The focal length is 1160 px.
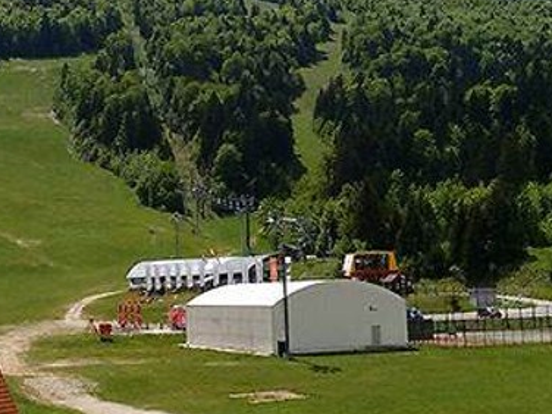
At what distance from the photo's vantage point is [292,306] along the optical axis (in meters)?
75.0

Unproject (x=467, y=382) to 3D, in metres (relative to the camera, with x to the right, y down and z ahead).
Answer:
(9.56, 8.80, 58.20)

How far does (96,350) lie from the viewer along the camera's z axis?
258 ft

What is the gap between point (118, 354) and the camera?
76660 millimetres

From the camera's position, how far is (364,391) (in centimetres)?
5585

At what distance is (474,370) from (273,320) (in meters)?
16.2

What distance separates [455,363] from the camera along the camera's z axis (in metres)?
66.4

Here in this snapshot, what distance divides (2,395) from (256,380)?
22414 mm

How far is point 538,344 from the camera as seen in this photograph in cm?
7329

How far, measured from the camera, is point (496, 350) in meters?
71.3

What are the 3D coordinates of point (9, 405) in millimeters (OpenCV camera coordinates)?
(-9516, 7122, 41077)

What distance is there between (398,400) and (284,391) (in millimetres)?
7406

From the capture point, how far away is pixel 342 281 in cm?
7624

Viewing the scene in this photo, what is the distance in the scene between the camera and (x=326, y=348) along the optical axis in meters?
76.3

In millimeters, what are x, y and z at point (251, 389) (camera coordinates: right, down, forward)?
(-1240, 9296, 58716)

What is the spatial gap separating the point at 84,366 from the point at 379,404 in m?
24.6
